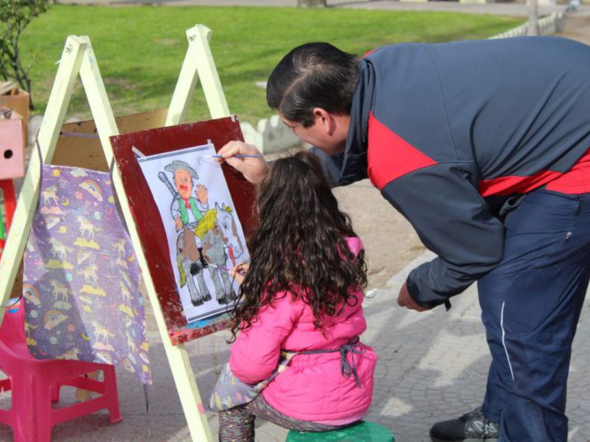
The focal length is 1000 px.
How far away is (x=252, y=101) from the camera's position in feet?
36.8

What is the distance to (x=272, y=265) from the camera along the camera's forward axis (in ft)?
10.1

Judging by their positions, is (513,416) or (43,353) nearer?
(513,416)

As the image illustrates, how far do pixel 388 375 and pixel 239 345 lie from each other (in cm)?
164

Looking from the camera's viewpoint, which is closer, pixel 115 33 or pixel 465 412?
pixel 465 412

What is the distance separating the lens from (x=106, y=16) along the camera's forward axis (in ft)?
63.6

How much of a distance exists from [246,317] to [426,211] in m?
0.68

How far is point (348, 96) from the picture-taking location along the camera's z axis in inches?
112

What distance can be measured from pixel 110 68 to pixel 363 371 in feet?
34.2

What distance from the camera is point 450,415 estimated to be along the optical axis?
167 inches

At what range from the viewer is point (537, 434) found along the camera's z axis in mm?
3158

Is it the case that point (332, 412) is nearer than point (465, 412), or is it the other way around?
point (332, 412)

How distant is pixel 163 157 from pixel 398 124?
3.45 ft

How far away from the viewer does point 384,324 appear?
208 inches

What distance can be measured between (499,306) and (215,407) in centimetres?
101

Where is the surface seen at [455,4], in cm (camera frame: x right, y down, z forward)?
(396, -533, 2455)

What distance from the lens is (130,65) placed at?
1328 centimetres

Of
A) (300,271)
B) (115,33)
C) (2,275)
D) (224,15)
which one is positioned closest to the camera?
(300,271)

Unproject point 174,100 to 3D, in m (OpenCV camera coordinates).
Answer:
(-0.46, -0.47, 3.86)

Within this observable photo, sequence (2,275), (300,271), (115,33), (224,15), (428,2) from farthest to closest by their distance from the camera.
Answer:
(428,2), (224,15), (115,33), (2,275), (300,271)

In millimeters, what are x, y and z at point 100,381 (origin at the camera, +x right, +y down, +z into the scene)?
(-826, 681, 4233)

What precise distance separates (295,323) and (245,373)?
0.74 ft

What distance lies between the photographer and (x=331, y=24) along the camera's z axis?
751 inches
